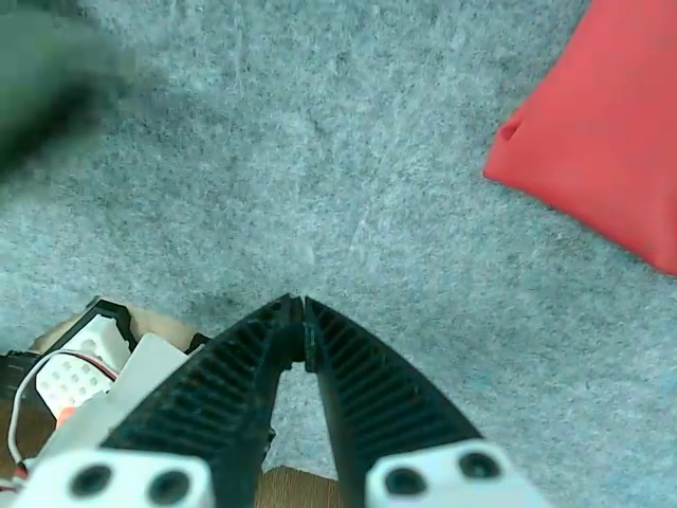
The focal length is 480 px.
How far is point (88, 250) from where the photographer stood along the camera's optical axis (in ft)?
0.769

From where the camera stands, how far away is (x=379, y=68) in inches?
7.40

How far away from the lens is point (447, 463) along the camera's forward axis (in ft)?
0.250

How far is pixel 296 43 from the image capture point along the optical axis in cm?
18.5

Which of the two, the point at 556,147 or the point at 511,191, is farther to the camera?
the point at 511,191

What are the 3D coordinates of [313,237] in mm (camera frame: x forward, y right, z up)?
(224, -9, 5)

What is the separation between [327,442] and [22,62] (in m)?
0.246

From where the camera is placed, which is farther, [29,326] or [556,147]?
[29,326]

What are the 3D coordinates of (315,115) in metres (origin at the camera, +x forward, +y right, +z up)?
(0.198, -0.007, 0.054)

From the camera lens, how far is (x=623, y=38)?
0.538 ft

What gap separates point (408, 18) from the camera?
179 mm

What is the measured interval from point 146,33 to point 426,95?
11.2cm

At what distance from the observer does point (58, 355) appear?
0.249 meters

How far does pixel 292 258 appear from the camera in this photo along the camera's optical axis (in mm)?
230

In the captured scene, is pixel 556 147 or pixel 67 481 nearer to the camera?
pixel 67 481

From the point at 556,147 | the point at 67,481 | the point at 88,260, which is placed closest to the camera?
the point at 67,481

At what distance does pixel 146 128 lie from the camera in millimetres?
205

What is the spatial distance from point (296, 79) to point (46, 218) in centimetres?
13.7

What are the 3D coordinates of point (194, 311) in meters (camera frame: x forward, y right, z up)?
(0.247, -0.071, -0.033)

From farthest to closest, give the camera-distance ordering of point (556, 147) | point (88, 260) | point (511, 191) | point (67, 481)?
point (88, 260)
point (511, 191)
point (556, 147)
point (67, 481)

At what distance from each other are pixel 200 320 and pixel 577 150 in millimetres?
189

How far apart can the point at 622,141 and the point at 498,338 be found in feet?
0.366

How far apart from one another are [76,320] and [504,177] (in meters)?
0.223
